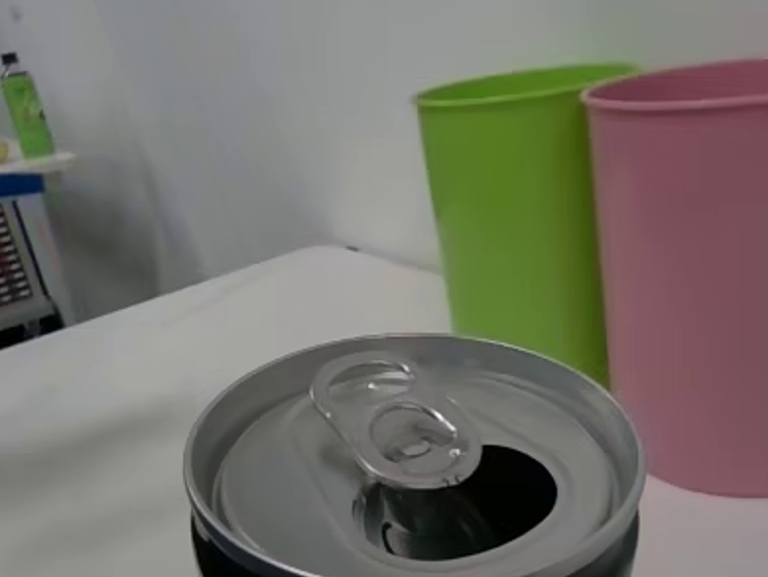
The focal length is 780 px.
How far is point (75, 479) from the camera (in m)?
0.56
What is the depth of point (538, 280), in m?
0.53
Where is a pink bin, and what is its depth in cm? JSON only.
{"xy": [741, 245], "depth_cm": 37.5}
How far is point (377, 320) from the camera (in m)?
0.77
